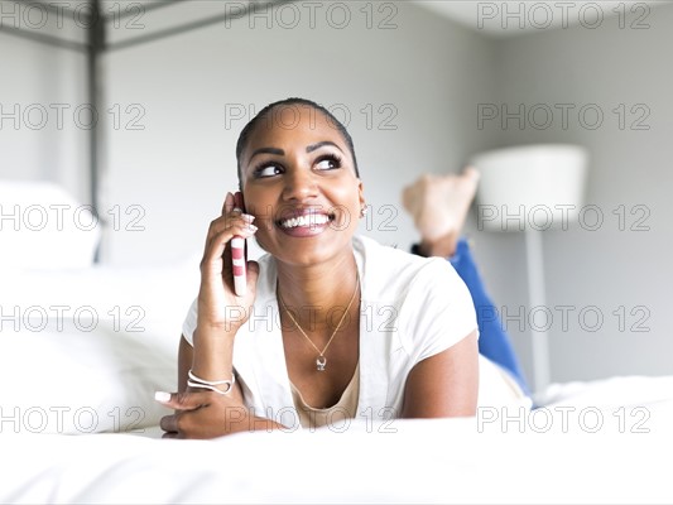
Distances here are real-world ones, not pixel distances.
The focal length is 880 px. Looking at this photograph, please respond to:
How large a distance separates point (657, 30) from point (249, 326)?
283 centimetres

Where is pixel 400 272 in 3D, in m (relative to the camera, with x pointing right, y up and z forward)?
(0.08, -0.02, 1.11)

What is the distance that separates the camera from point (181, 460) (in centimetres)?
67

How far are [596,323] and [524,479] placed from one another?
131 inches

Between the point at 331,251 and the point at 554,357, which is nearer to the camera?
the point at 331,251

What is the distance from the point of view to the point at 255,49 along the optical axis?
7.78 ft

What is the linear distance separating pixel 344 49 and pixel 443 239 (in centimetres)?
124

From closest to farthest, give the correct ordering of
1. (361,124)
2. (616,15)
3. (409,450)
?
(409,450)
(361,124)
(616,15)

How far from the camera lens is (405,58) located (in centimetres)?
330

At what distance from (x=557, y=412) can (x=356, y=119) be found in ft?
7.39

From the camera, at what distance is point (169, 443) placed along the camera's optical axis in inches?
30.5

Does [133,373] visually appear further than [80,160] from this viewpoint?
No

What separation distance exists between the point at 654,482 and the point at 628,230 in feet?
10.6

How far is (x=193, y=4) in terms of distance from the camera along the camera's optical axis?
2251 mm

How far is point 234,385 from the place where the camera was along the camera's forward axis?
1099 mm

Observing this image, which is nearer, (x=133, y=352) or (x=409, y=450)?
(x=409, y=450)

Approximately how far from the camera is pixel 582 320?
3.82 metres

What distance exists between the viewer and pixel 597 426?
2.52 feet

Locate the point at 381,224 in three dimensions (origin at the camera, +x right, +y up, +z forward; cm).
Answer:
(16, 10, 305)

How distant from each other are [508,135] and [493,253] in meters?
0.65

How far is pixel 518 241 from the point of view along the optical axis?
3.92 meters

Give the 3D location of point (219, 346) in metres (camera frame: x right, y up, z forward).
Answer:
(-0.14, -0.11, 1.05)

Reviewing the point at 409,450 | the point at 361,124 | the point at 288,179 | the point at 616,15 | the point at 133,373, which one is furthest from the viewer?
the point at 616,15
